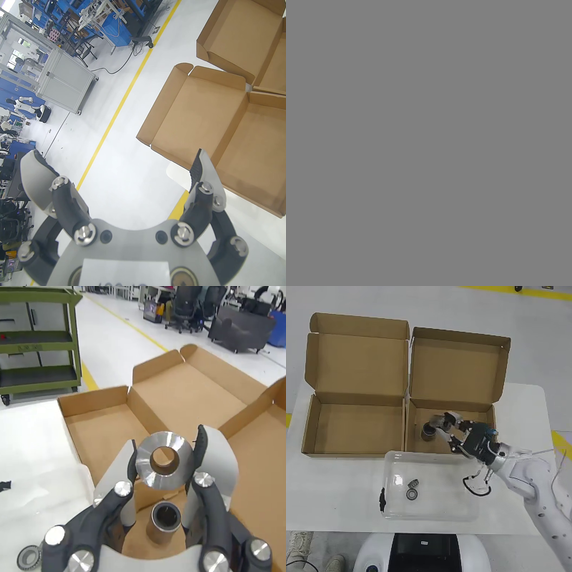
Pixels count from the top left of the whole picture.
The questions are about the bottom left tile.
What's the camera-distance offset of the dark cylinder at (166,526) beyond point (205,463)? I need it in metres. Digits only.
0.188

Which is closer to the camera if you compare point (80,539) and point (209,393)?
point (80,539)

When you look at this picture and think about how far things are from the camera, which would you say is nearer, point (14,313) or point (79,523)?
point (79,523)

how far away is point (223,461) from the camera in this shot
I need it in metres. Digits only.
0.092

